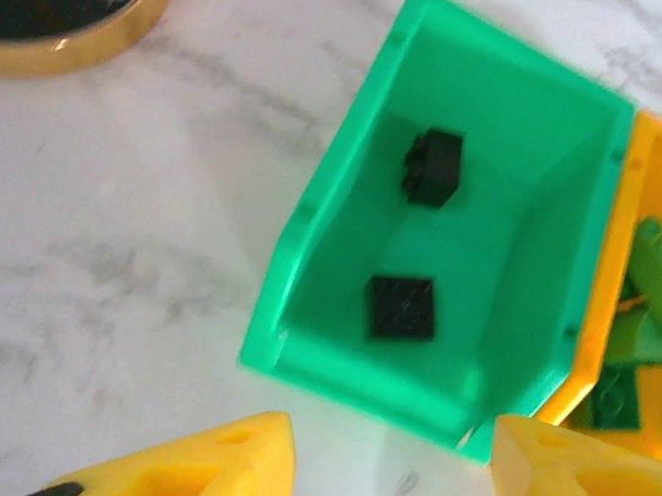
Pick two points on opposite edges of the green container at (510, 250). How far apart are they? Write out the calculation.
Real size ≈ 17.9 cm
Edge pixels: (379, 415), (530, 46)
Apparent size = √((530 − 379)² + (415 − 46)²) = 399 px
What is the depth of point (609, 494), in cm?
7.1
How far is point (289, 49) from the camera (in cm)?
27.9
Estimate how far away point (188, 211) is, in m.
0.242
